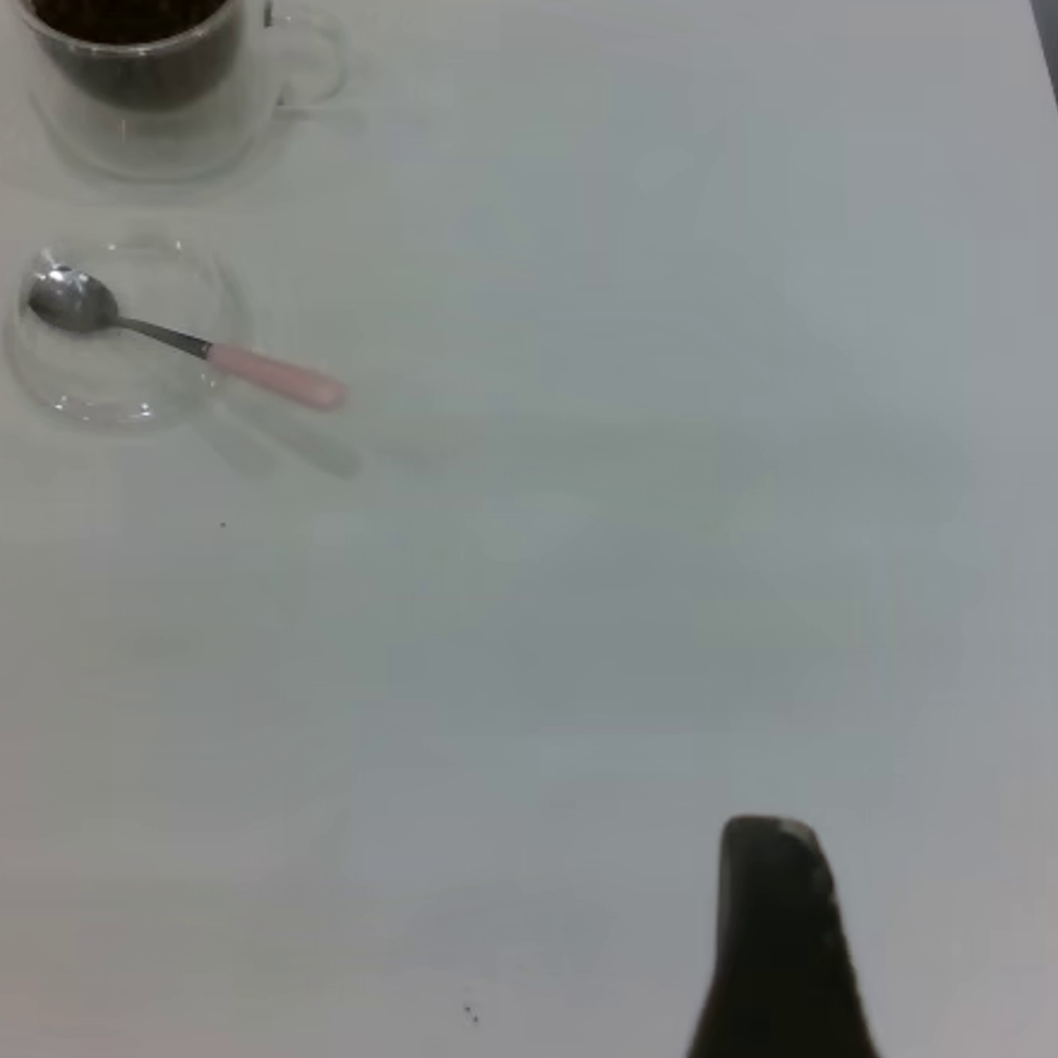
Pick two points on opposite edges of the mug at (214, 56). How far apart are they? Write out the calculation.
Physical span ~ 12.7 cm
Edge pixels: (27, 56), (341, 56)
Span in the image = 341 - 27 = 314 px
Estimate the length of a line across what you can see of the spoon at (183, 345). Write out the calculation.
Physical span ~ 12.5 cm
Edge pixels: (34, 285), (337, 407)
Span in the image = sqrt((337 - 34)**2 + (407 - 285)**2) = 327 px
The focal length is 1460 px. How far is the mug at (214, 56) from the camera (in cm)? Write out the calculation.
Depth = focal length * physical span / span in the image = 1460 * 12.7 / 314 = 59.1 cm
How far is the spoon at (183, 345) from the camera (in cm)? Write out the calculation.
Depth = focal length * physical span / span in the image = 1460 * 12.5 / 327 = 55.8 cm
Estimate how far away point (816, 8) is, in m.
0.639
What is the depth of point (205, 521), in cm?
50.9
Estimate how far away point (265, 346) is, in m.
0.544
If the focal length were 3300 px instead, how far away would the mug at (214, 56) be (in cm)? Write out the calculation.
Depth = focal length * physical span / span in the image = 3300 * 12.7 / 314 = 133.5 cm
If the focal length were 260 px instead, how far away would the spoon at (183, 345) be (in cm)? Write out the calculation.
Depth = focal length * physical span / span in the image = 260 * 12.5 / 327 = 9.9 cm
